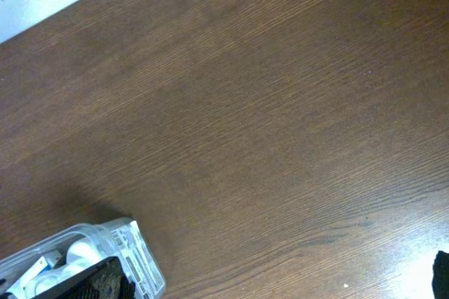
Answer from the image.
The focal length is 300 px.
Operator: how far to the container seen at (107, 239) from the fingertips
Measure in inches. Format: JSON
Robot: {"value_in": 11.0}
